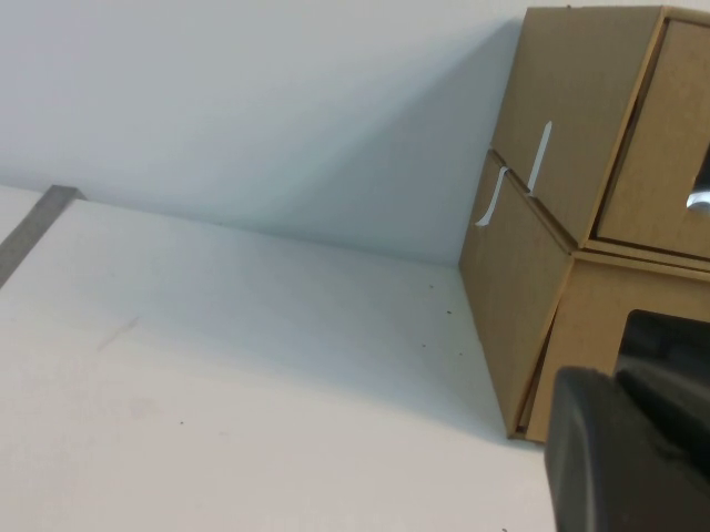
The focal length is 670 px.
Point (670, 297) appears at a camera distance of 42 centimeters.
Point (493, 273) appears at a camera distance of 60 centimeters.
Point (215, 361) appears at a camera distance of 51 centimeters.
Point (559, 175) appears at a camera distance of 46 centimeters.
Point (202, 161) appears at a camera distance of 74 centimeters.
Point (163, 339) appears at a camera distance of 54 centimeters.
